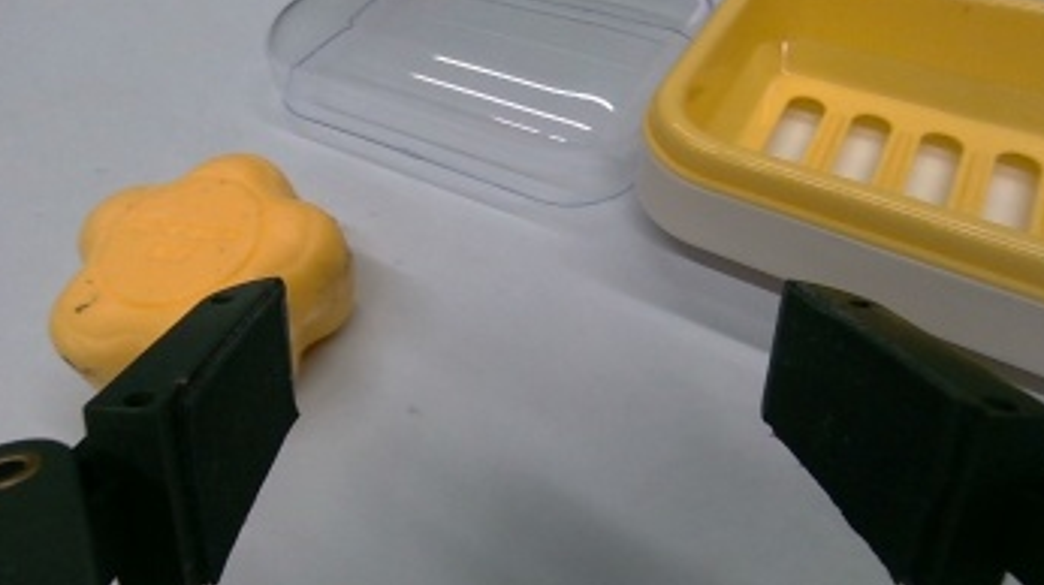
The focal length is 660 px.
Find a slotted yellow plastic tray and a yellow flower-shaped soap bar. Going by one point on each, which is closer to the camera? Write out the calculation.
Slotted yellow plastic tray: at (885, 104), depth ≈ 18.1 cm
Yellow flower-shaped soap bar: at (191, 236), depth ≈ 14.0 cm
Depths: 14.0 < 18.1
Closer: yellow flower-shaped soap bar
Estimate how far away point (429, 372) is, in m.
0.154
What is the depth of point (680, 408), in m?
0.143
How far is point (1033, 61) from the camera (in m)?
0.164
